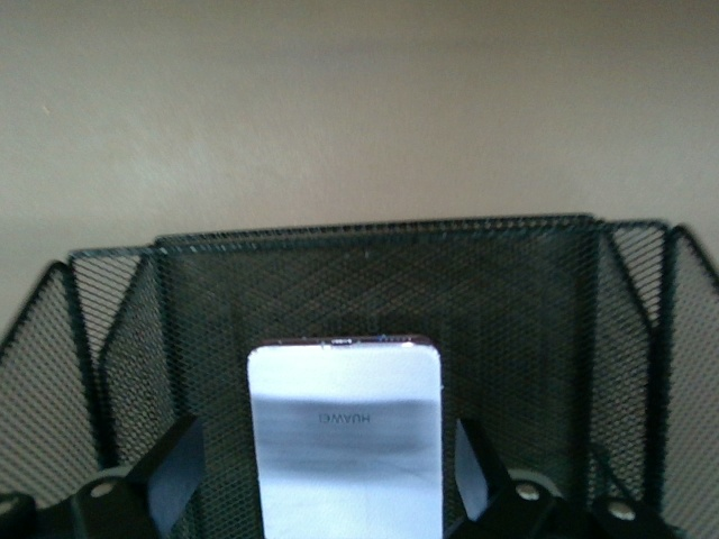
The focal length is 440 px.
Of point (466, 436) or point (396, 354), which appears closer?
point (466, 436)

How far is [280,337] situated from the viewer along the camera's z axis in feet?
0.81

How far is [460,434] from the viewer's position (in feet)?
0.46

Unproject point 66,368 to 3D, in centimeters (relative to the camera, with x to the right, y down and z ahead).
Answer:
(-11.7, 3.9, 17.0)

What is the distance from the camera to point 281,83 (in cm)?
22.8

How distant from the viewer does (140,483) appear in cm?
11.3

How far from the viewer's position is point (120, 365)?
0.666 feet

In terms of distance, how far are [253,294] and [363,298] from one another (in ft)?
0.20

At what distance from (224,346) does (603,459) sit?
0.729ft

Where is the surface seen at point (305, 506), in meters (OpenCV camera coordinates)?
(-0.023, 0.094, 0.171)

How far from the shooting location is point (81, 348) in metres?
0.18

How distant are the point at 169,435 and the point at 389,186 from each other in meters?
0.16

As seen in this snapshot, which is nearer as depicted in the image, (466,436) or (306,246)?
(466,436)

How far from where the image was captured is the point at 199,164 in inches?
9.26

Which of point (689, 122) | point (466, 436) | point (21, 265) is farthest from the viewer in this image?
point (21, 265)

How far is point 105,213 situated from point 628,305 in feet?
0.91

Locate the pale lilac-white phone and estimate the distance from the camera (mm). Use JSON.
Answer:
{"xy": [343, 449], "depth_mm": 167}

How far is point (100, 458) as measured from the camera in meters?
0.18

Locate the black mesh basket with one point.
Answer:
(371,270)
